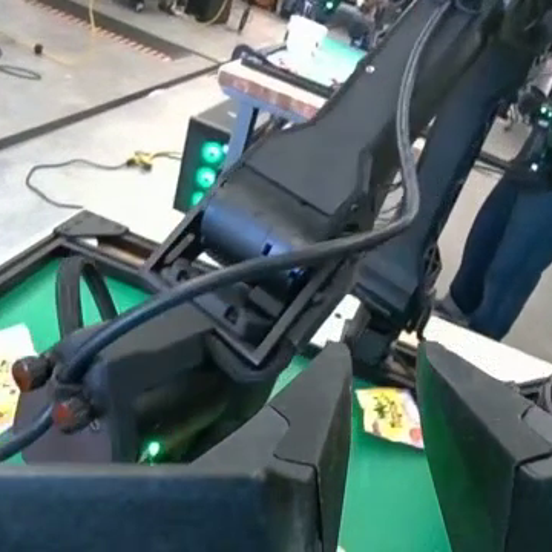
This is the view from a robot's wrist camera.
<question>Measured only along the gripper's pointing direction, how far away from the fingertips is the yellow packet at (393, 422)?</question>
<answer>About 33.1 cm</answer>
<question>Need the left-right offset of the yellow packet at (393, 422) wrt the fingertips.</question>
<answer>Right: 3.9 cm</answer>
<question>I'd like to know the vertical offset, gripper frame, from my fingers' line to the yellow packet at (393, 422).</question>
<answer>Down: 25.4 cm</answer>
